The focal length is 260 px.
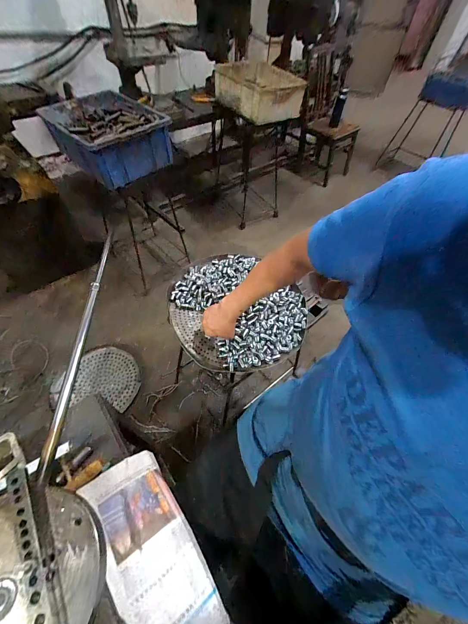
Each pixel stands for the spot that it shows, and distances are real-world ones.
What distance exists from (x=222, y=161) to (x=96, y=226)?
1377 mm

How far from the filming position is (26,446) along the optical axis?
1.127 meters

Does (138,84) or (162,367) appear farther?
(138,84)

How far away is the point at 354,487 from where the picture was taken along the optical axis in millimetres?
256

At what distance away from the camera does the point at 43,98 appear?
1.176 meters

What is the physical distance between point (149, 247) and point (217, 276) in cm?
124.0

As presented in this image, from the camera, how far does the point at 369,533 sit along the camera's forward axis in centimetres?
25.5

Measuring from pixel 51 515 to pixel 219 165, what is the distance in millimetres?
2668

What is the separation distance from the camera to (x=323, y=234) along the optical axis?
32.0 centimetres

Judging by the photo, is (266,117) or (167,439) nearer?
(167,439)

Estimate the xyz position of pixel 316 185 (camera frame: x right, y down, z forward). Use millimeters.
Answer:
(768, -1184, 2397)

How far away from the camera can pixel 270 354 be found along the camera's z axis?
63.6cm

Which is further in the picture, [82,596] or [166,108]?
[166,108]

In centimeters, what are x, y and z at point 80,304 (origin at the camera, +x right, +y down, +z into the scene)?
(-88.1, -4.1, 147.3)

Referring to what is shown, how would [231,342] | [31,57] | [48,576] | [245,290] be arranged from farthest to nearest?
[31,57]
[231,342]
[245,290]
[48,576]

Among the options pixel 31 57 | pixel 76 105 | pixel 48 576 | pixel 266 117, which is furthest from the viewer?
pixel 31 57

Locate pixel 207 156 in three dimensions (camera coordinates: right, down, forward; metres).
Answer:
(-0.244, -1.432, 2.360)

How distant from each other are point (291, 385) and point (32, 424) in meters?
1.280

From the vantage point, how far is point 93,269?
1.676 m

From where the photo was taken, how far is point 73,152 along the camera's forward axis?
1.197 metres

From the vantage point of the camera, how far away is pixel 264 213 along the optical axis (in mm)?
2145

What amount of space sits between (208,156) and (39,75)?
1.313 m

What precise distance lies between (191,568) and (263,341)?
0.425 metres
